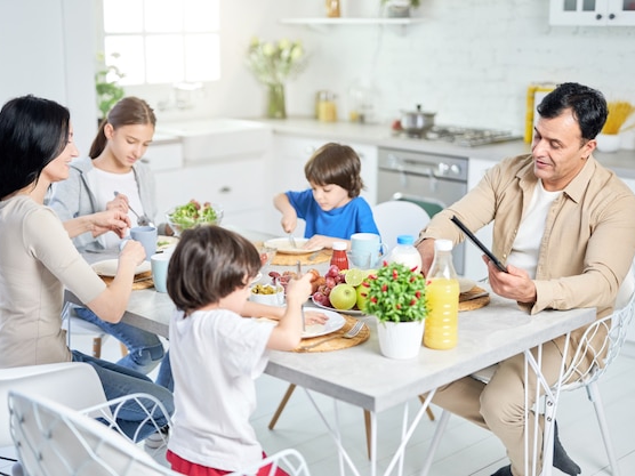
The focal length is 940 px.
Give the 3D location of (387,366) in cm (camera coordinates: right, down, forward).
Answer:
(15, 28, 202)

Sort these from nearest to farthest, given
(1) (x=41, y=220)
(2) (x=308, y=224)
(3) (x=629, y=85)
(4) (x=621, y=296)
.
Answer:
(1) (x=41, y=220)
(4) (x=621, y=296)
(2) (x=308, y=224)
(3) (x=629, y=85)

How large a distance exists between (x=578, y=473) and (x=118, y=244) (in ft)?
5.64

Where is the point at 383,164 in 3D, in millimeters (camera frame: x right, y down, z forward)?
(358, -399, 5137)

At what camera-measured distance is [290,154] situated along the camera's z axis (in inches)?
223

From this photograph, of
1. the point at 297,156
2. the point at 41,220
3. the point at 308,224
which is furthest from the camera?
the point at 297,156

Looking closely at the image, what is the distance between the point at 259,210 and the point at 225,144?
565mm

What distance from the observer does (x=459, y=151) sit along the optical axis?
4.74 meters

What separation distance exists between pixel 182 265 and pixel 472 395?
45.9 inches

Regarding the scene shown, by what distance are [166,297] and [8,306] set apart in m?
0.41

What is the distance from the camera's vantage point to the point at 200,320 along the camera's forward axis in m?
1.98

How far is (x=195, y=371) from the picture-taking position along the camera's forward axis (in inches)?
78.8

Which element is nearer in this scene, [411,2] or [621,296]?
[621,296]

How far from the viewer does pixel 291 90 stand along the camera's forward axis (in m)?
6.33

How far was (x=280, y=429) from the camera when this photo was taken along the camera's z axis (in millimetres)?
3501

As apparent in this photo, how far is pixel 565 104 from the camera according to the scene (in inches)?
105

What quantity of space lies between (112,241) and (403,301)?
1.54m

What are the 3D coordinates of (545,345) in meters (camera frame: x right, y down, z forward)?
(0.67, 0.32, 2.79)

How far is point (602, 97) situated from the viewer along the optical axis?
270 centimetres

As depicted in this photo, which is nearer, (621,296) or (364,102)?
(621,296)

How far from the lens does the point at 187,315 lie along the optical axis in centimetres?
204

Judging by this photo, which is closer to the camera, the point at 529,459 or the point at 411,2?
the point at 529,459

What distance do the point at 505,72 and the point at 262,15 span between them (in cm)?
175
